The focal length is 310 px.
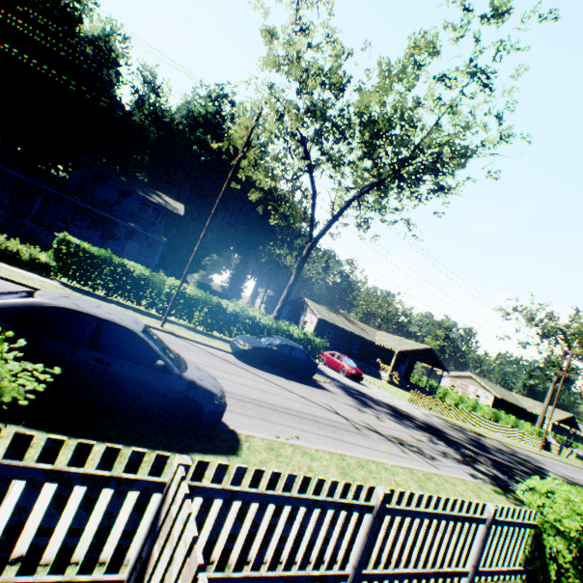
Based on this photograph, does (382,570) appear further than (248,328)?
No

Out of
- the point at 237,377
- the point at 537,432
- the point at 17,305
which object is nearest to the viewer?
the point at 17,305

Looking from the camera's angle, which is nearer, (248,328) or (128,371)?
(128,371)

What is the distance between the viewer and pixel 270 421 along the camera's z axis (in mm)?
8459

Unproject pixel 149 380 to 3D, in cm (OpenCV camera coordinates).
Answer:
(-240, 150, 523)

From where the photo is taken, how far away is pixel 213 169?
51764 millimetres

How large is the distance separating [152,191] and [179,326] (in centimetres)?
2688

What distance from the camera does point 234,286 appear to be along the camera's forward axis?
258 ft

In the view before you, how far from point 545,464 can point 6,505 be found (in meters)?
33.6

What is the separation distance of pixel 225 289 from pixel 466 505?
76211mm

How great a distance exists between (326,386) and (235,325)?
6635 mm

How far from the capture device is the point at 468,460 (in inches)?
551

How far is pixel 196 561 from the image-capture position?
69.6 inches

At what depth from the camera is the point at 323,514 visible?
3.43 meters

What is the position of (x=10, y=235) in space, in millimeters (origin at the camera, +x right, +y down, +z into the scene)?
(-24527, -4840, 27028)

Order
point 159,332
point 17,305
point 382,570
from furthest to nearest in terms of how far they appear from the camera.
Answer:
point 159,332 > point 17,305 > point 382,570

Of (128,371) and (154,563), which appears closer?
(154,563)

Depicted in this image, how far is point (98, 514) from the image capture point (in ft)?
10.7

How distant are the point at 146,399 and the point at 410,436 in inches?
495

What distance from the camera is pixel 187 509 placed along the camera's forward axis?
212cm

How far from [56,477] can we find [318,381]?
55.1 ft

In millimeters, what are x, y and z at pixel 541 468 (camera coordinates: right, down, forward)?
(17037, 12094, 21105)

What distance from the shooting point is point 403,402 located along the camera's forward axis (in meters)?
25.8
